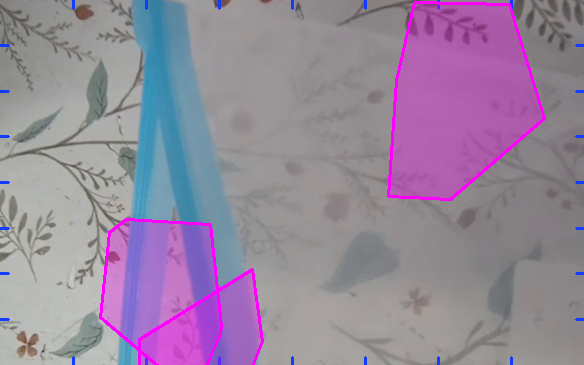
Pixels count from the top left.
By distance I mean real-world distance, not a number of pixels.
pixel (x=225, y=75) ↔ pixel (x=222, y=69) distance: 0.3 cm
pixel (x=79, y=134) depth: 23.3 cm
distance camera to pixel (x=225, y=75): 23.3 cm
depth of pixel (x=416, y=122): 22.2 cm
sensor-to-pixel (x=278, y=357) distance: 20.4 cm
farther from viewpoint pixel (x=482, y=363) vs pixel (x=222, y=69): pixel (x=222, y=69)
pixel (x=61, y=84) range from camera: 23.9 cm
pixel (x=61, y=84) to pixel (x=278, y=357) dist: 16.1 cm
